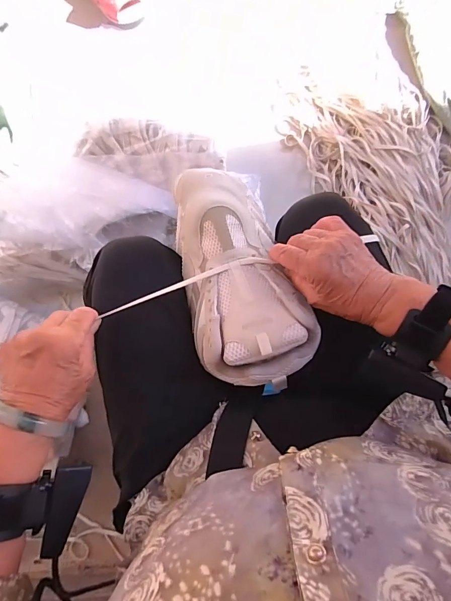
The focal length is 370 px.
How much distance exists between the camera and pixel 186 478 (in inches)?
12.63

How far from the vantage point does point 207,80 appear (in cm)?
92.8

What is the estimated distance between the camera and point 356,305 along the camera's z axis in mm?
329

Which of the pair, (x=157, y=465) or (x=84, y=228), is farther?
(x=84, y=228)

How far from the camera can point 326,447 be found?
25.5cm

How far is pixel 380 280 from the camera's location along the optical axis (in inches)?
12.89

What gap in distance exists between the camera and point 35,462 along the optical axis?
286mm

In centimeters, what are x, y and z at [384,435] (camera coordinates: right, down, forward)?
(13.8, 11.7, 31.7)

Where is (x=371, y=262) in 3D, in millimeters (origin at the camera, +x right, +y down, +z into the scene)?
(137, -36, 345)

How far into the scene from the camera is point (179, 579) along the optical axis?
0.185 metres

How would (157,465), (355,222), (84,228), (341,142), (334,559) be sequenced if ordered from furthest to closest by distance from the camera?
(341,142), (84,228), (355,222), (157,465), (334,559)

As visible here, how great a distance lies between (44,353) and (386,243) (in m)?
0.705

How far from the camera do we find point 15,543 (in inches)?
10.85

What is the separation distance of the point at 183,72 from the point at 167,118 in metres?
0.127

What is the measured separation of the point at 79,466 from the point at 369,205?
2.410 feet

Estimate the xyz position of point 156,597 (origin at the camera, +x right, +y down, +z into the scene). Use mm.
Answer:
(-34, 147, 180)

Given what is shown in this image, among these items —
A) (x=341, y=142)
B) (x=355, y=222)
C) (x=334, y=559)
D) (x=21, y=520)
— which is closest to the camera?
(x=334, y=559)

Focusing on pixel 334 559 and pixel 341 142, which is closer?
pixel 334 559

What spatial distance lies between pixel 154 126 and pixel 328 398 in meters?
0.621

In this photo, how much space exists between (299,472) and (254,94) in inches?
36.25

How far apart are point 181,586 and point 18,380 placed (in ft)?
0.651

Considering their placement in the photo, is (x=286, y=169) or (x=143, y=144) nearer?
(x=143, y=144)

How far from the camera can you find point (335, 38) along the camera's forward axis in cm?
96.6
